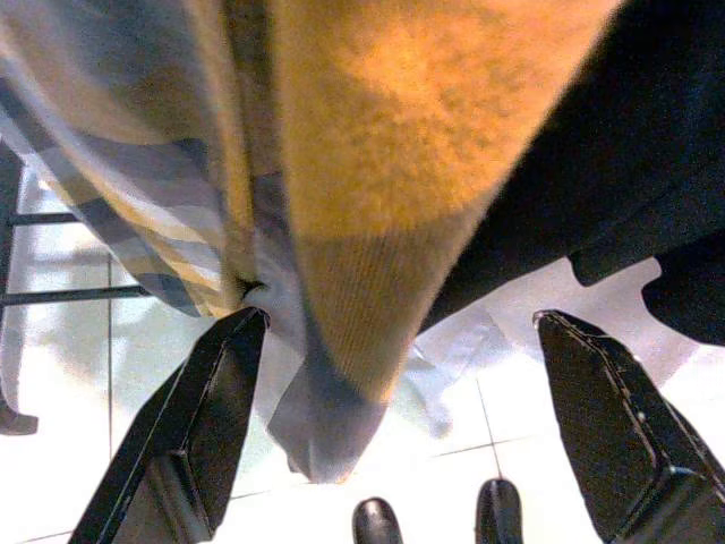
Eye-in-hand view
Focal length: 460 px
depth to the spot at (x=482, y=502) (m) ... 0.660
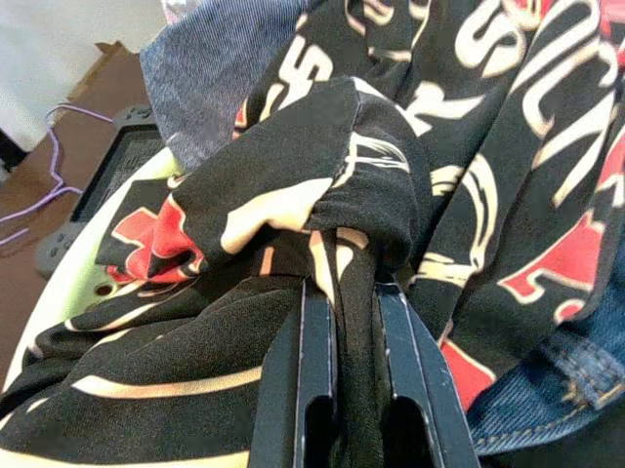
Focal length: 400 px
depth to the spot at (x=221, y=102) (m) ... 0.178
